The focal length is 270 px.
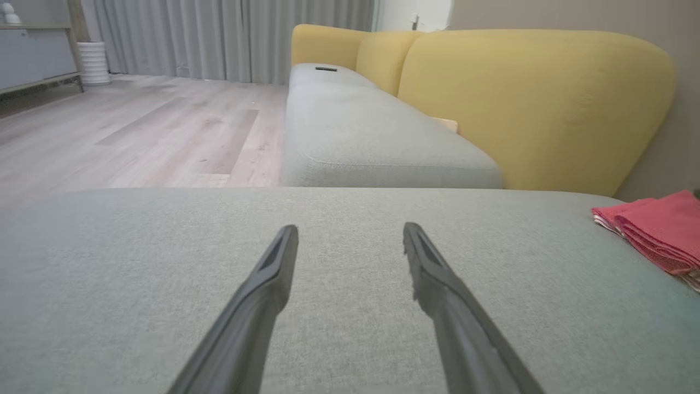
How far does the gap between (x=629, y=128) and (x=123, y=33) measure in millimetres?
4243

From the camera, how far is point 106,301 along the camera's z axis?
198mm

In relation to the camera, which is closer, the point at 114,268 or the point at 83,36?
the point at 114,268

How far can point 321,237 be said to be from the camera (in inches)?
11.22

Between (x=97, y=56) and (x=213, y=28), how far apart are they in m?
1.201

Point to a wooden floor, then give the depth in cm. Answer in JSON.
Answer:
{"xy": [136, 126], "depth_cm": 157.6}

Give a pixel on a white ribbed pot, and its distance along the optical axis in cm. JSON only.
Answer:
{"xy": [93, 63], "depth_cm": 227.4}

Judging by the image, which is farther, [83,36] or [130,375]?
[83,36]

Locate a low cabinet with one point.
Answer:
[32, 55]

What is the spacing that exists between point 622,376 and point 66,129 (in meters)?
2.259

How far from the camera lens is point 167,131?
1560 millimetres

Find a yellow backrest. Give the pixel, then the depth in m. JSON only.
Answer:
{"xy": [525, 98], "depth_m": 0.688}

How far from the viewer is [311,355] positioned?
0.179m

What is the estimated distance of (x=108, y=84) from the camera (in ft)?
8.073

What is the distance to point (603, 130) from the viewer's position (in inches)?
23.02

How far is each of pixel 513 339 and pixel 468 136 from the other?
0.841 m

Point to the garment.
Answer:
(656,229)

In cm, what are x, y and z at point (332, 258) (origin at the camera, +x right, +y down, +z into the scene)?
(-1.7, 4.8, 25.9)

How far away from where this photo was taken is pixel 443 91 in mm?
1073

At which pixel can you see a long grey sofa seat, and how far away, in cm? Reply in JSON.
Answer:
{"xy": [360, 132], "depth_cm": 69.9}

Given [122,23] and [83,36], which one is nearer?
[83,36]

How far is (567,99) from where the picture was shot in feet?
1.920

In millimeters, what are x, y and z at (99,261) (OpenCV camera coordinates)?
(-224, 47, 231)
